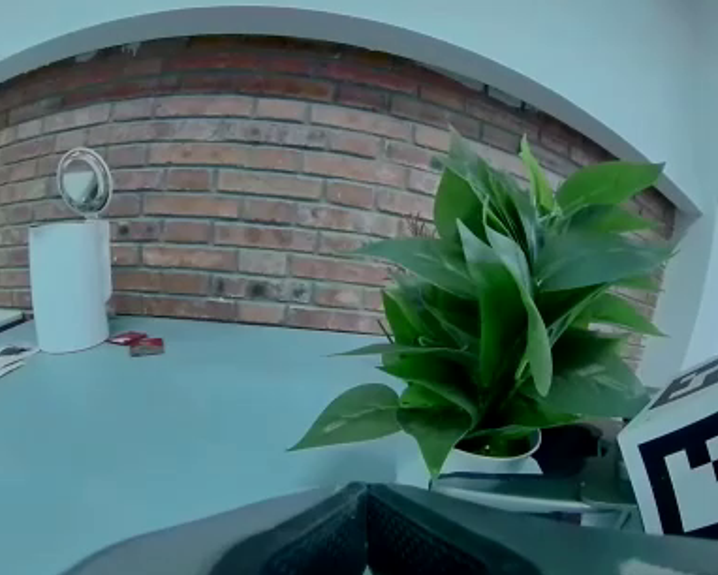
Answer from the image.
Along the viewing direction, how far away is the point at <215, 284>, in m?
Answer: 0.606 meters
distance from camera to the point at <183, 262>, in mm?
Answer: 588 millimeters
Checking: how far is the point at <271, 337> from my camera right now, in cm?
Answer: 55.6 centimeters
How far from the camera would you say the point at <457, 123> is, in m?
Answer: 0.644 meters
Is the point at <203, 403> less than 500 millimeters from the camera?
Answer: yep
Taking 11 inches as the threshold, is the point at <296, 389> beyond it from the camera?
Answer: yep
